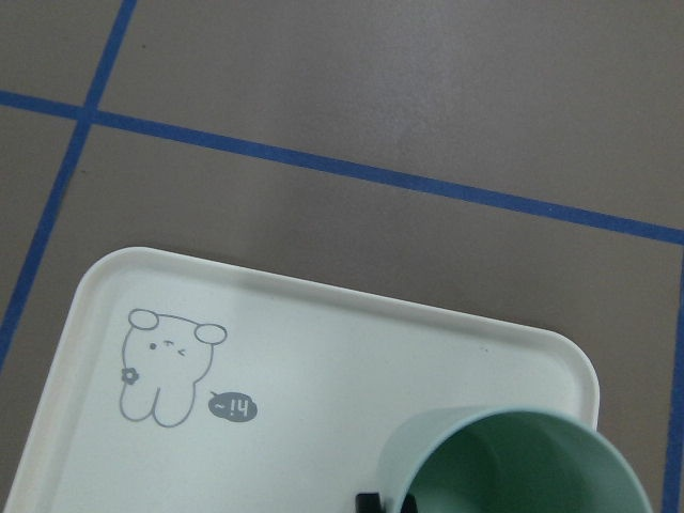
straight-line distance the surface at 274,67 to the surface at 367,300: 16.6 centimetres.
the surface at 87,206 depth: 30.4 centimetres.
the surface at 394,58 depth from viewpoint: 32.9 centimetres.
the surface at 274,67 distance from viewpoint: 32.6 centimetres.
